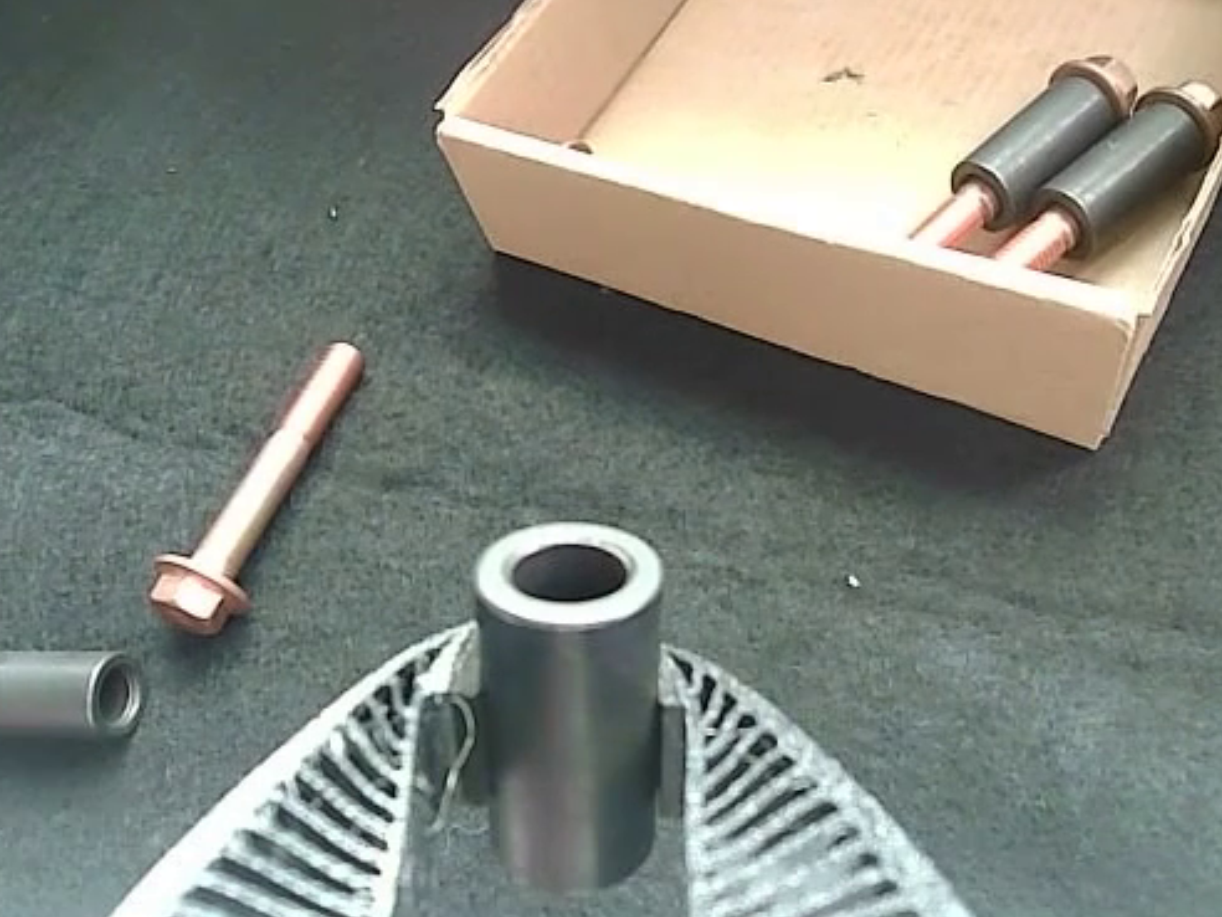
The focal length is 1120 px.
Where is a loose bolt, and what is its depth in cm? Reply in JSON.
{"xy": [264, 495], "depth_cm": 25.7}
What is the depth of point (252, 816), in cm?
9.6
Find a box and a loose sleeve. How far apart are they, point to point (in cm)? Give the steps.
Box: pixel (776, 239), depth ≈ 23.0 cm
Loose sleeve: pixel (48, 694), depth ≈ 23.3 cm
Offset across the image ≈ 17.6 cm
Depth offset = 23.3 - 23.0 = 0.3 cm
Distance = √(offset across the image² + depth offset²) = √(17.6² + 0.3²) = 17.6 cm
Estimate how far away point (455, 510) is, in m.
0.26
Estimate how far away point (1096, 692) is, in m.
0.21
